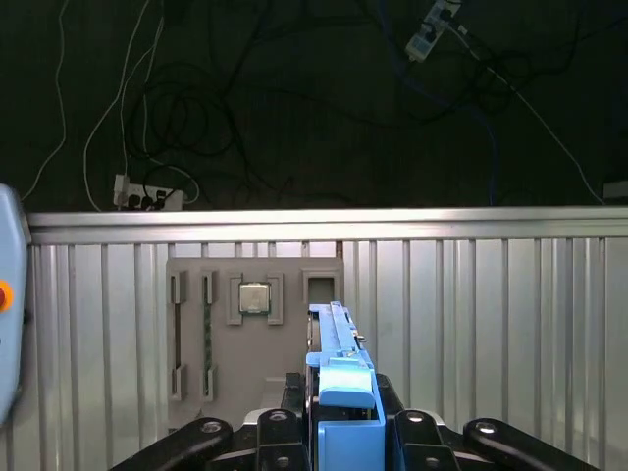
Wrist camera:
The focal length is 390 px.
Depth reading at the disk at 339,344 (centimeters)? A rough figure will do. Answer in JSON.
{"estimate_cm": 17}
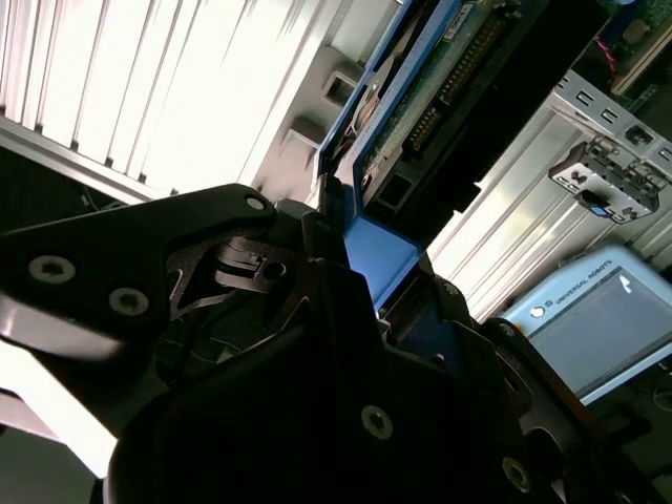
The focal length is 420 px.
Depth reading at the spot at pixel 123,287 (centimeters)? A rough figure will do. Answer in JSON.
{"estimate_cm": 7}
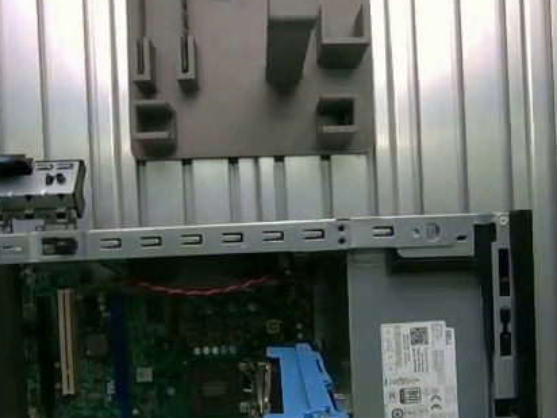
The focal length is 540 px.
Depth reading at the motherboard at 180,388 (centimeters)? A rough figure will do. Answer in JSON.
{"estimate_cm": 43}
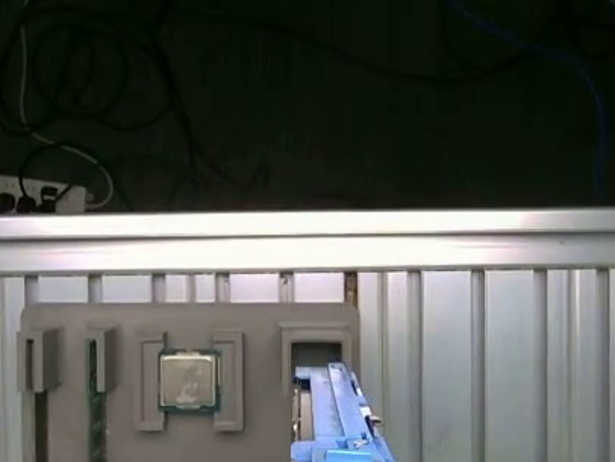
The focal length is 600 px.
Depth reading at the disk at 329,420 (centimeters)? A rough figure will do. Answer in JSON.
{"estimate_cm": 18}
